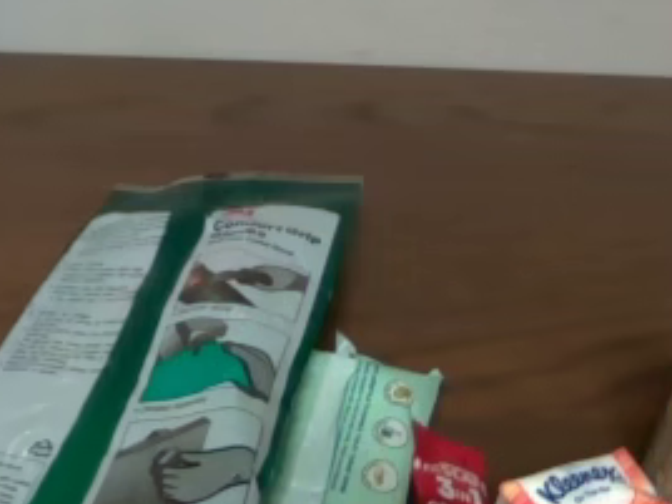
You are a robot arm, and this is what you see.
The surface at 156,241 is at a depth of thirty-seven centimetres.
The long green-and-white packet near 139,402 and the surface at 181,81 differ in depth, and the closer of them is the long green-and-white packet near 139,402.
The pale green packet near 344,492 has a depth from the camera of twenty-eight centimetres.
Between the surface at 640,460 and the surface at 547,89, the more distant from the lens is the surface at 547,89.
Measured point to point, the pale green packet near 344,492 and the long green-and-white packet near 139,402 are eight centimetres apart.
